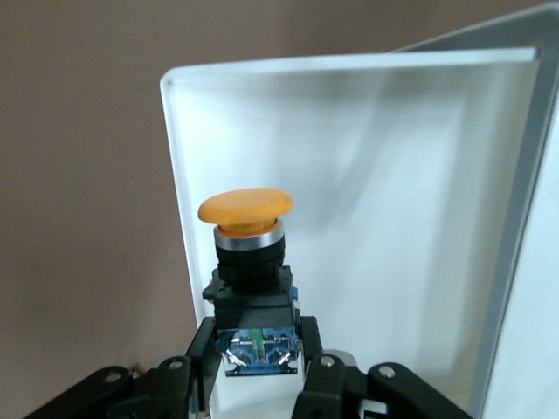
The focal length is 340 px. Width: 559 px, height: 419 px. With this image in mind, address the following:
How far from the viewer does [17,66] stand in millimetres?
361

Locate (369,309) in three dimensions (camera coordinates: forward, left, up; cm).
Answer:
(27.3, -7.1, -8.0)

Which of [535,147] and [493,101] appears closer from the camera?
[535,147]

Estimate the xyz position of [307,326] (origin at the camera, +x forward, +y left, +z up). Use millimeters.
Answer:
(147, -11, -50)

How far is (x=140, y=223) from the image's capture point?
0.438 metres

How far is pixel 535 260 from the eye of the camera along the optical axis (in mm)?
178

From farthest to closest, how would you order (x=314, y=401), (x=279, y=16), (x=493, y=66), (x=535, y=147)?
(x=279, y=16) > (x=493, y=66) > (x=535, y=147) > (x=314, y=401)

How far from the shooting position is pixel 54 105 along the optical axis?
379 mm

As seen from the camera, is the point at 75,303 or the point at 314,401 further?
the point at 75,303

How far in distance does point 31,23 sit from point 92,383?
1.314 ft

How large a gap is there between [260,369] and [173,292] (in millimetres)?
371

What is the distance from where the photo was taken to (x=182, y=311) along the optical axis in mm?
495

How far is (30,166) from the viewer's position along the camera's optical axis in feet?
1.317

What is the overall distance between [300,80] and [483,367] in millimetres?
216

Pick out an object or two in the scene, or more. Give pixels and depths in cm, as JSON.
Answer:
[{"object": "yellow button", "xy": [245, 229], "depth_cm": 13.2}]

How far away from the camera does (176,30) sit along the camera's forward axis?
1.181 ft

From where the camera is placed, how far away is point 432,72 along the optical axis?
7.90 inches

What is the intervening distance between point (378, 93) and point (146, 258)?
375mm
